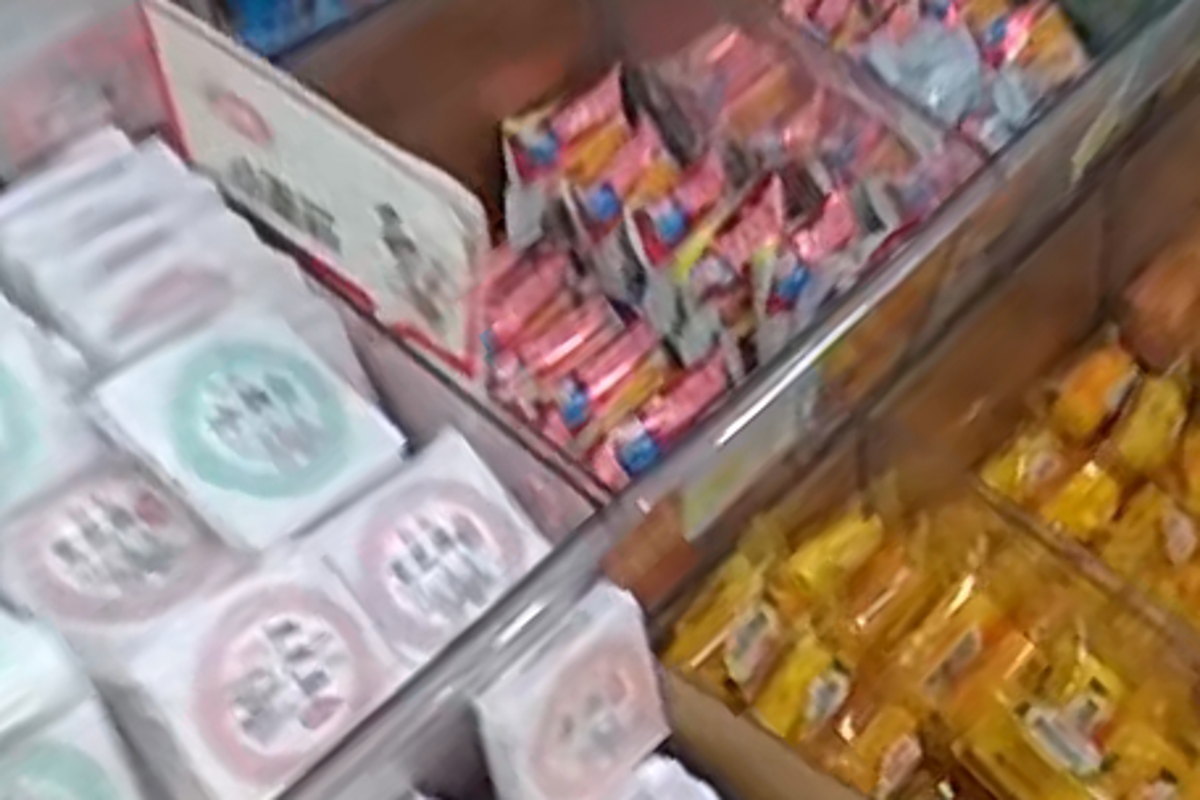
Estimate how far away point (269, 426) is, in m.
0.596
